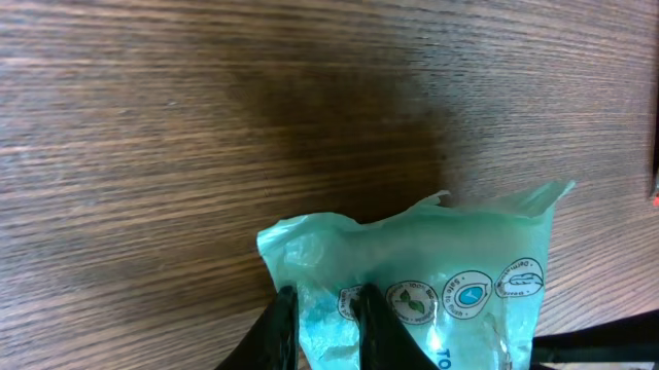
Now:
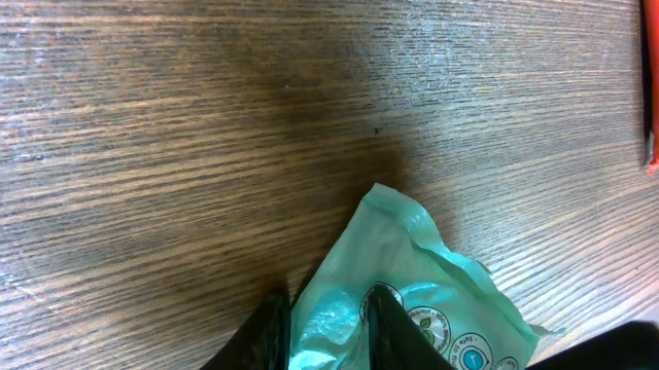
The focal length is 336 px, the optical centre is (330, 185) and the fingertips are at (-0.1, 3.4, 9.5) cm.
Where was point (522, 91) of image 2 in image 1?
[558, 129]
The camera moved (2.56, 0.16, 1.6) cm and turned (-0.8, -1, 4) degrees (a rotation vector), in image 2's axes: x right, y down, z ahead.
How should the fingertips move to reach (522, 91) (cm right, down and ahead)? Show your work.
Match in image 1: (558, 129)
Lens distortion: small
Corrected for the turn = (558, 129) rotated by (0.8, 1, -4) degrees = (563, 107)
Disparity in x = 563 − 522 = 41 px
Pixels from centre = 563 − 330 = 233 px
Depth = (focal length × move right − pixels from centre × move ahead) ÷ disparity = (336 × 2.56 − 233 × 1.6) ÷ 41 = (860.16 − 372.8) ÷ 41 = 487.36 ÷ 41 = 11.9 cm
Right of the camera = (x − centre x) × depth ÷ focal length = (522 − 330) × 11.9 ÷ 336 = 6.8 cm
Down from the camera = (y − centre y) × depth ÷ focal length = (91 − 185) × 11.9 ÷ 336 = -3.3 cm
Offset = (right, down, depth) − fingertips = (6.8, -3.3, 11.9) − (-0.1, 3.4, 9.5) = (6.9, -6.7, 2.4) cm
Between the fingers? no
